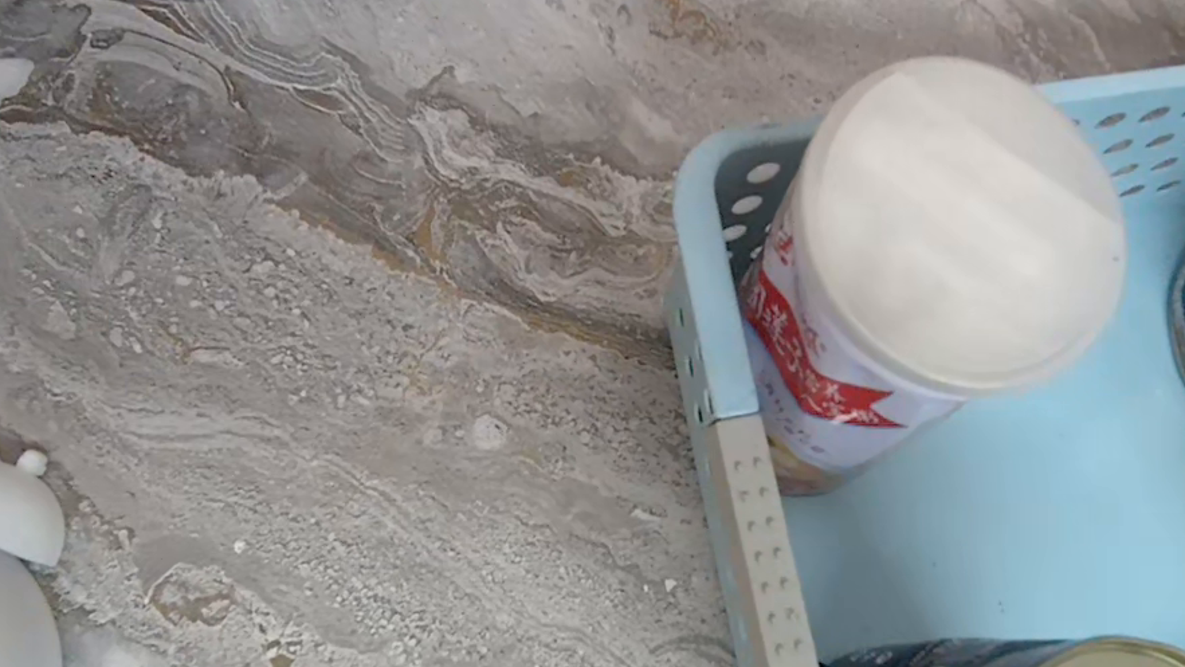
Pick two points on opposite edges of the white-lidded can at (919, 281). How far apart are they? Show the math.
Physical size ≈ 5.8 cm
Edges: (833, 107), (977, 396)
Size in pixels = √((977 - 833)² + (396 - 107)²) = 323 px
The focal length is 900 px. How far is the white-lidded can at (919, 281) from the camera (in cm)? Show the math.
Depth = focal length × physical size / size in pixels = 900 × 5.8 / 323 = 16.2 cm
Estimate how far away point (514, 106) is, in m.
0.295
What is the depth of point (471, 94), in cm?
29.3
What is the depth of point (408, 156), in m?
0.285
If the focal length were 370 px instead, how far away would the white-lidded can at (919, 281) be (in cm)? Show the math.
Depth = focal length × physical size / size in pixels = 370 × 5.8 / 323 = 6.6 cm
